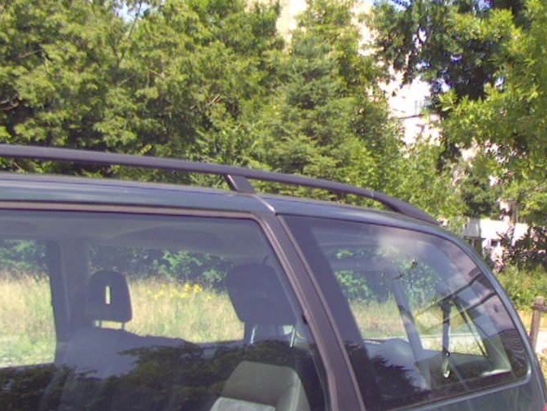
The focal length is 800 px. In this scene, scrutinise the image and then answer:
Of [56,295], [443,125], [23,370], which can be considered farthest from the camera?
[443,125]

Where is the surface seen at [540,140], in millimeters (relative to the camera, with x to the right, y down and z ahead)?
(2942, -672, 8888)

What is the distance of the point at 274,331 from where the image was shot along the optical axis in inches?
146

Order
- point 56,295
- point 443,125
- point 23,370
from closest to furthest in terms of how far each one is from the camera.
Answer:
point 56,295 < point 23,370 < point 443,125

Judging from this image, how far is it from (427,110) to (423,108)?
5 cm

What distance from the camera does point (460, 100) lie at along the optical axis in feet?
28.5

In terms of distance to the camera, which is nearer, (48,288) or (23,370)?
(48,288)

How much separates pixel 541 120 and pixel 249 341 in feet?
19.6

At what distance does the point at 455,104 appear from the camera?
8.60 m

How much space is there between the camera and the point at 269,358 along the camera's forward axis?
3.70 meters

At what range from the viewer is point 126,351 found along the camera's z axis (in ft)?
11.3

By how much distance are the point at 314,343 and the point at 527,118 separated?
578cm

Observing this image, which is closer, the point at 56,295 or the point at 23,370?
the point at 56,295

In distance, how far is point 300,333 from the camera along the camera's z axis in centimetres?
376

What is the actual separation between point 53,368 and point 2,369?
236mm

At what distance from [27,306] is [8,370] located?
1546 mm

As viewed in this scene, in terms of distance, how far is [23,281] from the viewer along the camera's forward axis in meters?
1.41

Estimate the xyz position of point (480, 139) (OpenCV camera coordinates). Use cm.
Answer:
(231, -70, 903)

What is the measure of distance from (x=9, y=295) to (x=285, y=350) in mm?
2215

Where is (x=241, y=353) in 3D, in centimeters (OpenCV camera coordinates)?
(-15, 63, 355)

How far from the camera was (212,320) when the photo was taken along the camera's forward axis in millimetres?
2192

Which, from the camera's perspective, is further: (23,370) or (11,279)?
(23,370)

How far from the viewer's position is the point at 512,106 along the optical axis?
28.8 feet
